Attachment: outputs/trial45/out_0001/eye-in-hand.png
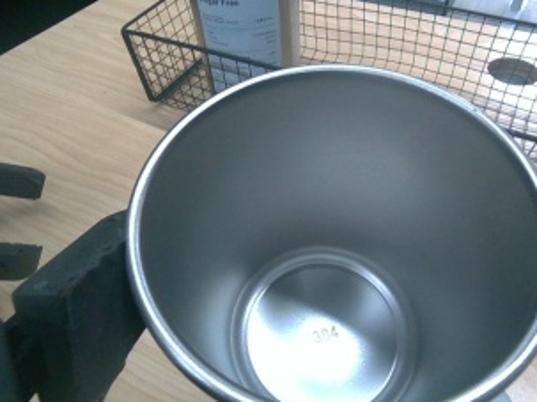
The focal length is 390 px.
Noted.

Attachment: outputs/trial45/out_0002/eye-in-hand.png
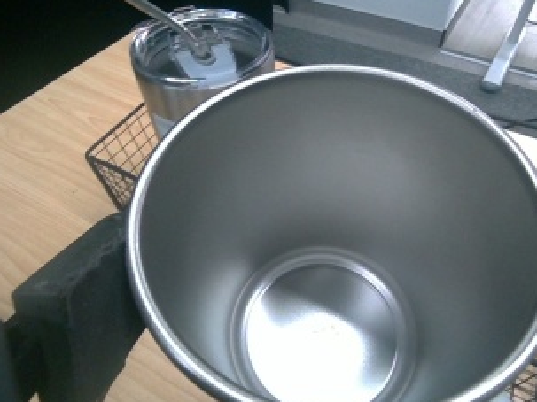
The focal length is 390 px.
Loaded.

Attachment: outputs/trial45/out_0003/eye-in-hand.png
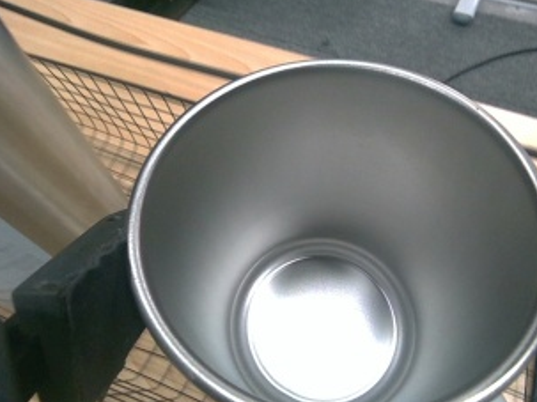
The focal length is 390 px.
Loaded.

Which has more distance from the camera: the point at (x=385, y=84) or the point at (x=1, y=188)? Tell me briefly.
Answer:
The point at (x=1, y=188), by depth.
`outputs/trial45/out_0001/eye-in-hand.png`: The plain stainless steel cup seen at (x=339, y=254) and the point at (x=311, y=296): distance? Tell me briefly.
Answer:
Approximately 1.7 cm.
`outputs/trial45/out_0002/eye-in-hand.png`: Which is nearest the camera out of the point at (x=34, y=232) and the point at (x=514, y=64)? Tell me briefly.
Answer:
Closer: the point at (x=34, y=232)
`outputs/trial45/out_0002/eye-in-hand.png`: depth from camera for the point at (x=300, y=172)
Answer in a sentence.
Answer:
It's roughly 10.9 cm from the lens.
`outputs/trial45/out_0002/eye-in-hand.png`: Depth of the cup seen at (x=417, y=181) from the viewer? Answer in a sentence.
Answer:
The cup seen at (x=417, y=181) sits about 9.8 cm away.
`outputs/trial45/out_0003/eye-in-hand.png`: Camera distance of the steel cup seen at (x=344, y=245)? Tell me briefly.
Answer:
Roughly 12.5 cm from the viewpoint.
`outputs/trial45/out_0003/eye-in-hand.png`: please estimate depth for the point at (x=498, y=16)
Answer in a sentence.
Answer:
It's roughly 128.1 cm from the lens.
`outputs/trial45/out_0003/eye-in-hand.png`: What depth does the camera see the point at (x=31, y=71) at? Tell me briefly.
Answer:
Around 14.7 cm.
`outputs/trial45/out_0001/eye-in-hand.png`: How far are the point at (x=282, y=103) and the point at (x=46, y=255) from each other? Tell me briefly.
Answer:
roughly 26.5 cm
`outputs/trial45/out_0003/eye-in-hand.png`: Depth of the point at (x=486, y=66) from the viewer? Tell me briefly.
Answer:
Around 117.7 cm.
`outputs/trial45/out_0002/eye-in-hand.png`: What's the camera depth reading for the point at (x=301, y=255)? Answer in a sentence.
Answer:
Its depth is about 12.6 cm.
